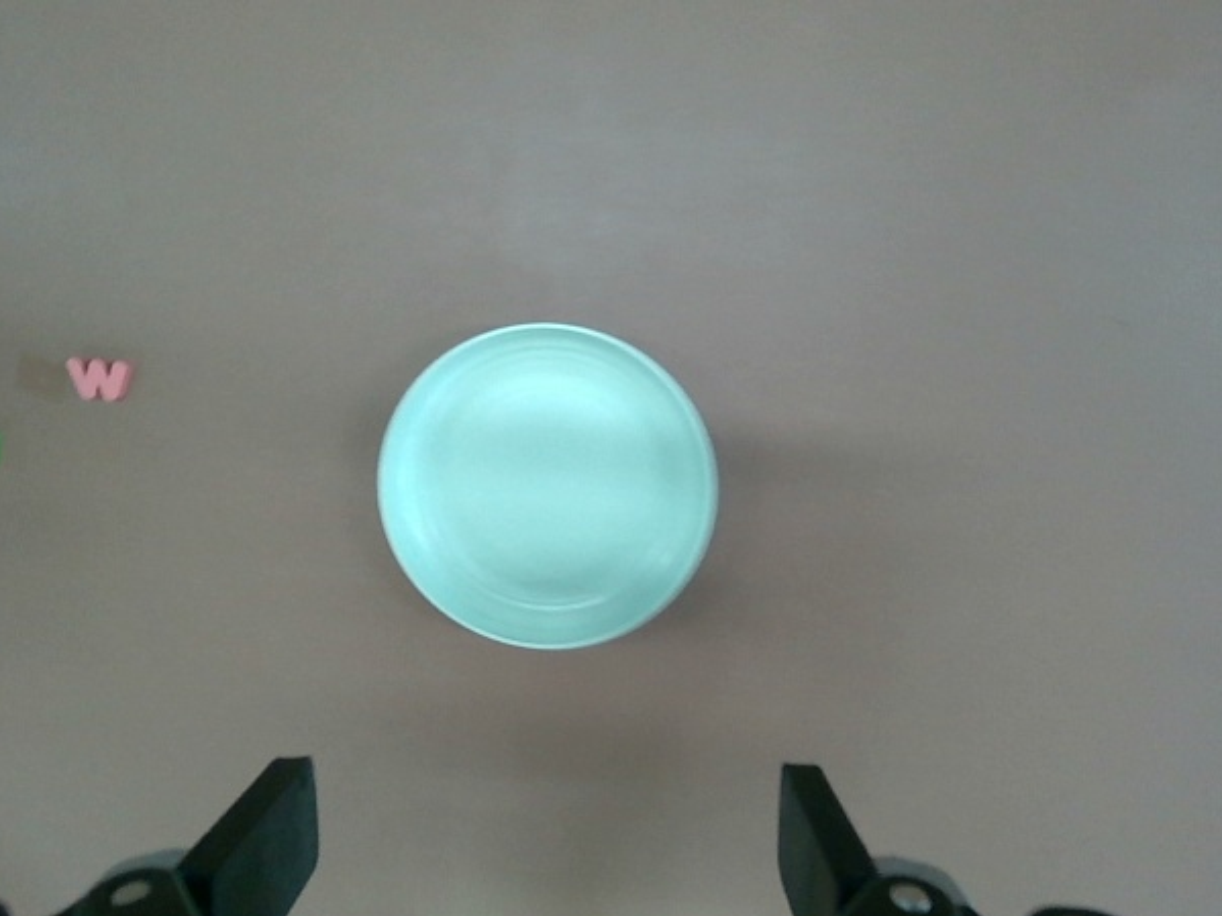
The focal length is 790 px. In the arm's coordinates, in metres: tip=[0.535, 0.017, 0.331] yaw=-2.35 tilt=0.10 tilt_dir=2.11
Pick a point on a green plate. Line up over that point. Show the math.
Green plate: pixel (549, 486)
Where the gripper would land: (597, 476)
Gap right in the image ≈ -0.030 m
Gap up in the image ≈ -0.007 m
Image right, in the arm's axes = (cos(yaw), sin(yaw)) = (cos(-2.35), sin(-2.35)) = (-0.703, -0.711)
Image up, in the arm's axes = (-sin(yaw), cos(yaw)) = (0.711, -0.703)
Move = gap right · image right + gap up · image up = -0.030 · (-0.703, -0.711) + (-0.007) · (0.711, -0.703) = (0.016, 0.026) m
Target = tip + move = (0.535, 0.017) + (0.016, 0.026) = (0.551, 0.043) m
Length of the move = √(0.016² + 0.026²) = 0.031 m
Already lined up (within 0.02 m)? 0.031 ≥ 0.02, so no
